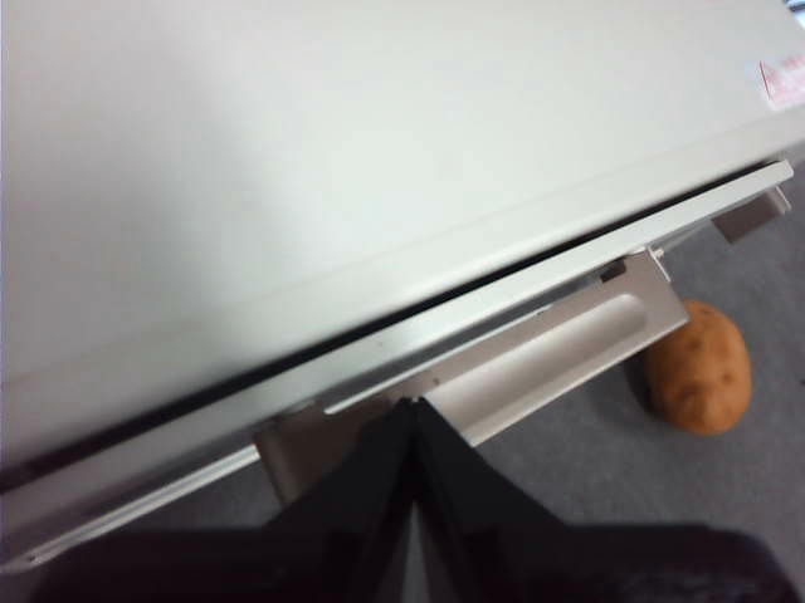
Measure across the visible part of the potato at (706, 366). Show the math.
Real span ≈ 7.3 cm
Edges: (665, 418), (737, 329)
Span in pixels = √((737 - 665)² + (418 - 329)²) = 114 px
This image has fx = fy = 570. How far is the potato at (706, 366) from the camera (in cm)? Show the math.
Depth = focal length · real span / span in pixels = 570 · 7.3 / 114 = 36.5 cm
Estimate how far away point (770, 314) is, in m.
0.467
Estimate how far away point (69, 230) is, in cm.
11.4
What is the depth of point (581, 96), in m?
0.177
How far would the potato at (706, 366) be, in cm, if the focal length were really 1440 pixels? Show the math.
Depth = focal length · real span / span in pixels = 1440 · 7.3 / 114 = 92.2 cm
